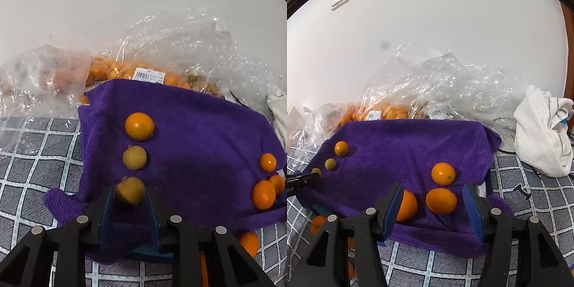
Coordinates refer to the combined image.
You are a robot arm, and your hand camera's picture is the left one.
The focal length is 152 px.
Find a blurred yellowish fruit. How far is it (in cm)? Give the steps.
Position in the image: (130, 190)
Opposite edges: (124, 199), (139, 178)
Size in the image = sqrt((139 - 124)^2 + (199 - 178)^2) = 26 px
Actual size ≈ 2.2 cm
Distance from the camera = focal length * actual size / size in the image = 152 * 2.2 / 26 = 12.9 cm
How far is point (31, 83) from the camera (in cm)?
18.8
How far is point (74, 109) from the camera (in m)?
0.20
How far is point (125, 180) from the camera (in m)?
0.13
